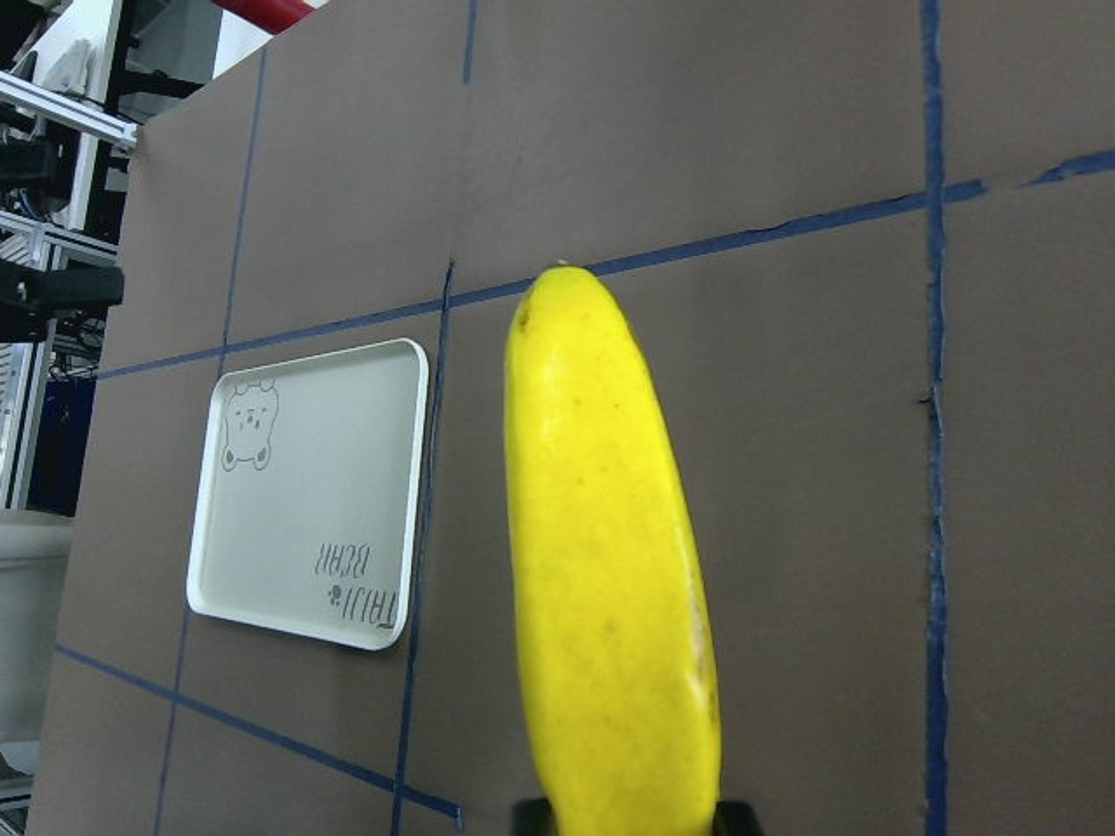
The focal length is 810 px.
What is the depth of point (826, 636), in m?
0.436
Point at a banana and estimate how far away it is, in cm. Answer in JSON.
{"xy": [617, 666], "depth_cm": 14.1}
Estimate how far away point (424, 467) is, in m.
0.681
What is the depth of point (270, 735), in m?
0.764
